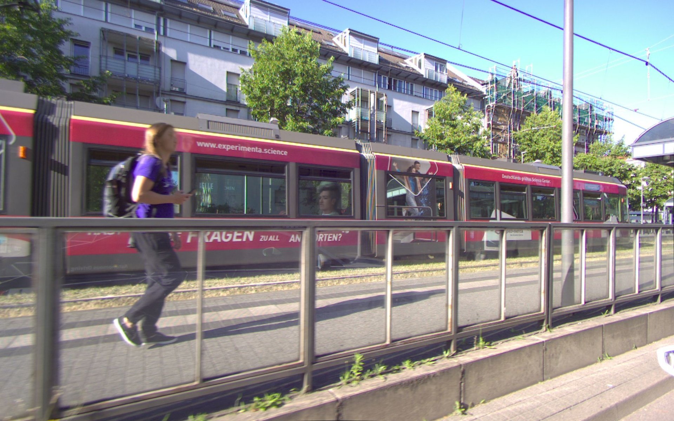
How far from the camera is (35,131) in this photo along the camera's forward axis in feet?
19.2

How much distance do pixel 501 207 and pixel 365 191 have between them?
5588 mm

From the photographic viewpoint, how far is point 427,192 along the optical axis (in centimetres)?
1026

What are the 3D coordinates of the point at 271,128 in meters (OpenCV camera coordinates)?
(-1.61, -1.91, 8.17)

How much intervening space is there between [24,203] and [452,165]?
10237mm

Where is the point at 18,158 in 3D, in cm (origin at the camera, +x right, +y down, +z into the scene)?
(-532, -88, 572)

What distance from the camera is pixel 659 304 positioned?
414 centimetres

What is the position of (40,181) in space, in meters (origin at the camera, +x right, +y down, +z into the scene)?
(-5.06, -0.51, 5.85)

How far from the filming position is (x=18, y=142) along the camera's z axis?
18.8 ft

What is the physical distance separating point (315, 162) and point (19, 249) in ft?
18.8

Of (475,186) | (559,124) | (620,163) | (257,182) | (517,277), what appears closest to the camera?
(559,124)

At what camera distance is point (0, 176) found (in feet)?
18.2

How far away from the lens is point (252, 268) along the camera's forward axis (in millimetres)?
8255

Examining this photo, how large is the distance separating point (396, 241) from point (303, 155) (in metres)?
3.50

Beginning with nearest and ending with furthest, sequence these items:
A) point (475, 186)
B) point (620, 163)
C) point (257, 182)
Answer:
1. point (257, 182)
2. point (475, 186)
3. point (620, 163)

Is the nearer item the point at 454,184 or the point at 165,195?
the point at 165,195

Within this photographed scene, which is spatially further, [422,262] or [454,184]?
[454,184]

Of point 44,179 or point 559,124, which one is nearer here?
point 559,124

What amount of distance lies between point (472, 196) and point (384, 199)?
3.53 m

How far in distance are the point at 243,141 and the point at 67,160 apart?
3.12m

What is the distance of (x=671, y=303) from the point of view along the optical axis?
4.41 metres

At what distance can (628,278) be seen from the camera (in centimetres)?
408

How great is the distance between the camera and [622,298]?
4.30 metres
